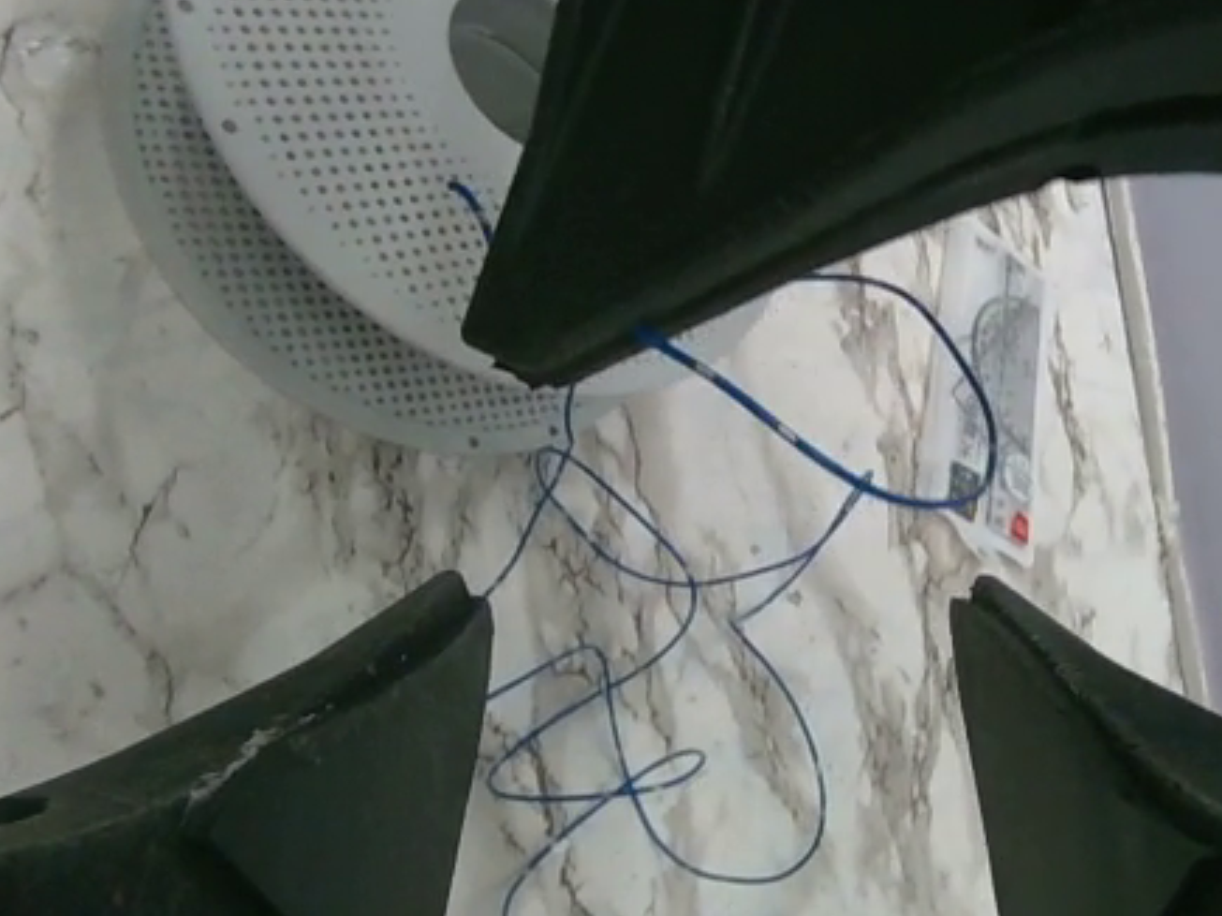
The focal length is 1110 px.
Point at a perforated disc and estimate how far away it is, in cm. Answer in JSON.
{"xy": [231, 271], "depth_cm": 30.8}
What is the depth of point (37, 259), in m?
0.28
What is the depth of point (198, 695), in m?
0.28
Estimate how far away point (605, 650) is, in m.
0.36
